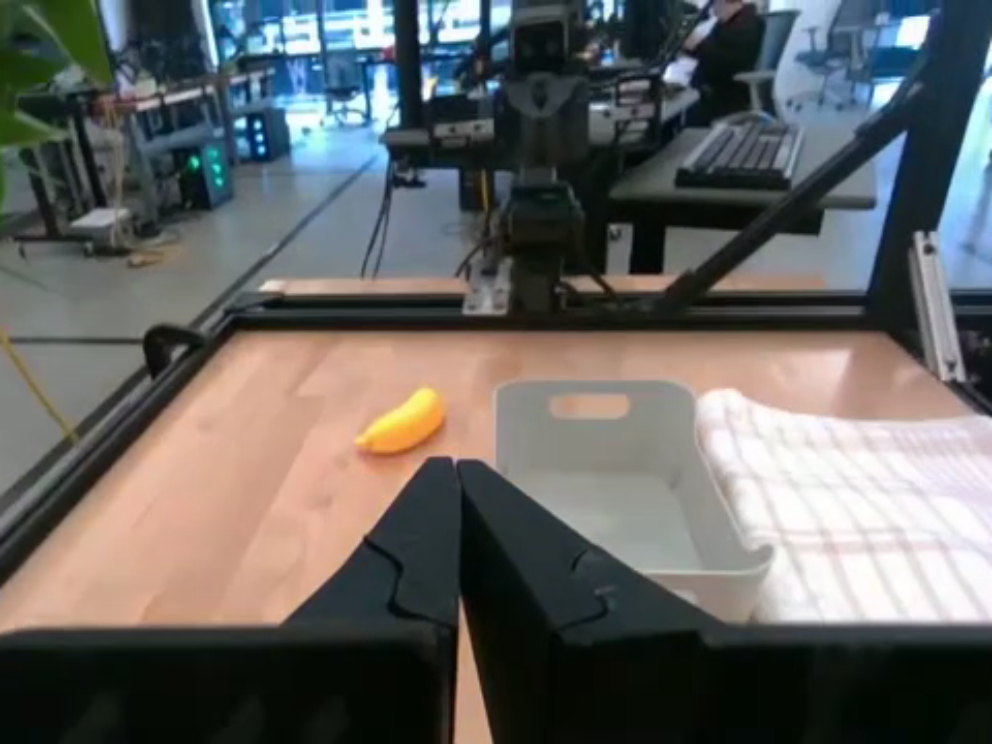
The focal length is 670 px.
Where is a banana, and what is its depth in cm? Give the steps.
Position in the image: (406, 422)
Opposite edges: (368, 453), (444, 399)
Size in pixels = sqrt((444 - 368)^2 + (453 - 399)^2) = 93 px
Physical size ≈ 8.1 cm
Distance = focal length * physical size / size in pixels = 670 * 8.1 / 93 = 58.4 cm
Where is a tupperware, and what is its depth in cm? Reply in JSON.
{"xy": [621, 480], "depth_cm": 49.0}
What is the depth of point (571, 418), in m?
0.491
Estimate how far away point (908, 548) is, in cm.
38.6
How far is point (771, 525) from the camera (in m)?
0.412
